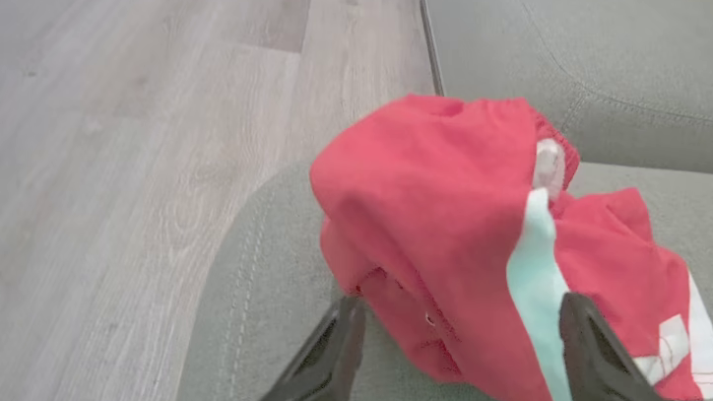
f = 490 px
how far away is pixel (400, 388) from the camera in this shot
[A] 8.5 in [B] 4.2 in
[A] 8.5 in
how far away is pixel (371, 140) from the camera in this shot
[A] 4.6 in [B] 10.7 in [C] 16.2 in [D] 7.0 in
[D] 7.0 in
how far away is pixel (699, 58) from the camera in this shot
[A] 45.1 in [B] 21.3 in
[B] 21.3 in
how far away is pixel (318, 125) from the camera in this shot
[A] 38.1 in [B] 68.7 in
[A] 38.1 in
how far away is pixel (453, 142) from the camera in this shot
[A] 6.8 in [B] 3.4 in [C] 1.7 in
[A] 6.8 in
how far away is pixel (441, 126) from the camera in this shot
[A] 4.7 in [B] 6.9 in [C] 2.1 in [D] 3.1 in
[B] 6.9 in
